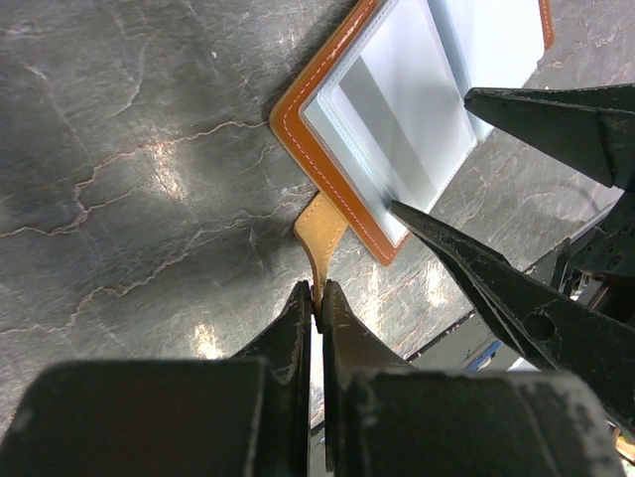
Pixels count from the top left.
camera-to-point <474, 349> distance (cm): 31.8
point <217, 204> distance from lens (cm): 12.5
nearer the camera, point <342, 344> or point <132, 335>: point <342, 344>
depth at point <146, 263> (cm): 11.6
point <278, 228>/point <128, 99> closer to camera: point <128, 99>
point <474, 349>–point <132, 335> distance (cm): 27.6
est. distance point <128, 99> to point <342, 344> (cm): 8.1
